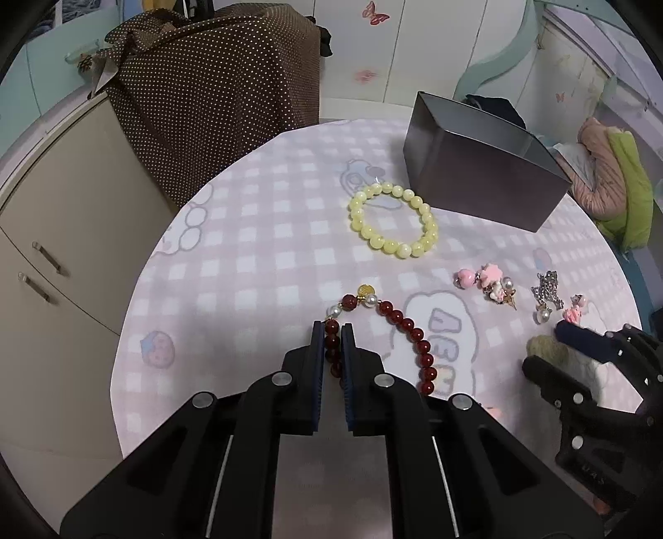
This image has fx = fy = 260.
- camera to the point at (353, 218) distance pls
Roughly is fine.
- 17 cm
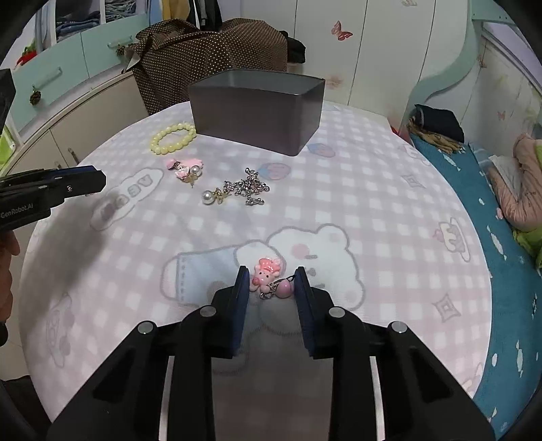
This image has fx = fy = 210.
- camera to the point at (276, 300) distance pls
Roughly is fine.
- 12 cm
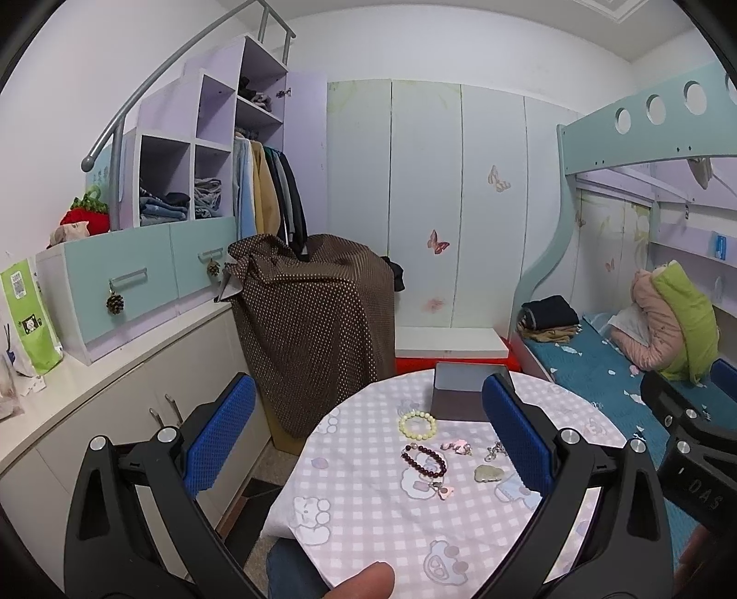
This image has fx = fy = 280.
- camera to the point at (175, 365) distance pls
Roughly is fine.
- 62 cm
